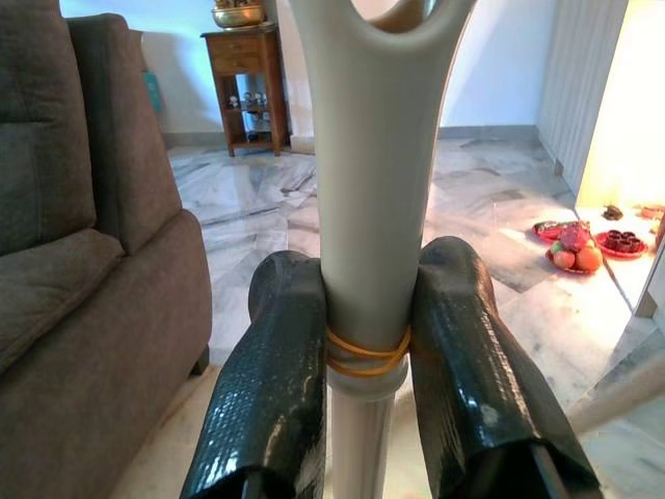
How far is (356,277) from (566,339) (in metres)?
1.19

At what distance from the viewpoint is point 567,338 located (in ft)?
3.58

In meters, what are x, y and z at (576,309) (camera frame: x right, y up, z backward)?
(0.671, -0.179, -1.178)

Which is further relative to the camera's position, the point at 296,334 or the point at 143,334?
the point at 143,334

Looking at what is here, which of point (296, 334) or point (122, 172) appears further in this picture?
point (122, 172)

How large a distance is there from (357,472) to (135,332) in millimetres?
741

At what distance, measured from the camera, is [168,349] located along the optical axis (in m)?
0.85

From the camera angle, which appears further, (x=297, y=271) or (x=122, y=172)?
(x=122, y=172)

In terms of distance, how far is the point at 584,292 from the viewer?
4.042 ft

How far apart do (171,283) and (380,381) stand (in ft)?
2.70

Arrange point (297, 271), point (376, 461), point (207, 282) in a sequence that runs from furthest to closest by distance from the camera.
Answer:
point (207, 282) → point (376, 461) → point (297, 271)

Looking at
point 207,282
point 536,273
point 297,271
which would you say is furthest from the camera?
point 536,273

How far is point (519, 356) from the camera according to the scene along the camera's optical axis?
0.06m

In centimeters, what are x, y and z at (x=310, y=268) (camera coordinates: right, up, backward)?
(-0.5, -0.5, -9.0)

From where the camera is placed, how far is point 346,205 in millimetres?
73

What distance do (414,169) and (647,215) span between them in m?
1.78

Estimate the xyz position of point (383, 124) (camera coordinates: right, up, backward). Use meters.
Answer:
(0.007, 0.018, -0.064)

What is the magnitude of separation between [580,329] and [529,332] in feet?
0.44

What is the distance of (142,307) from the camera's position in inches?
30.77

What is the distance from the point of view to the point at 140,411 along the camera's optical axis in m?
0.79

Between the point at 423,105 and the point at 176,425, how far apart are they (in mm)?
1078

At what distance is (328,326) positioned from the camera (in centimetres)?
9.2

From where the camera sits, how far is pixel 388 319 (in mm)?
87
